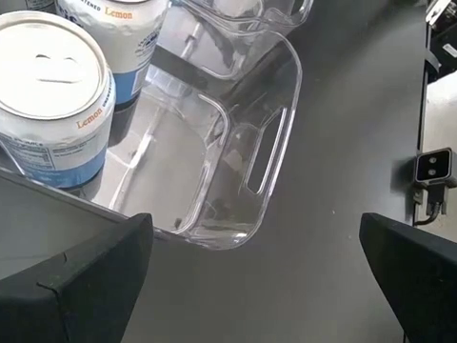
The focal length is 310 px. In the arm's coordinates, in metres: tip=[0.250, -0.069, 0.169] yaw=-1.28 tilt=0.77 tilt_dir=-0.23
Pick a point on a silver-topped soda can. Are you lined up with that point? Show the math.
Silver-topped soda can: at (38, 80)
Spot straight below the gripper: (156, 251)
Error right in the picture ~ -0.085 m
Error up in the picture ~ 0.068 m
Picture right, in the arm's axes = (cos(yaw), sin(yaw)) = (cos(-1.28), sin(-1.28)) = (0.287, -0.958)
Picture up, in the arm's axes = (-sin(yaw), cos(yaw)) = (0.958, 0.287)
Move = error right * picture right + error up * picture up = -0.085 * (0.287, -0.958) + 0.068 * (0.958, 0.287) = (0.041, 0.101) m
New position = tip + move = (0.250, -0.069) + (0.041, 0.101) = (0.291, 0.032) m
Length of the move = sqrt(0.041**2 + 0.101**2) = 0.109 m
Lined up (within 0.02 m)? 0.109 >= 0.02, so no
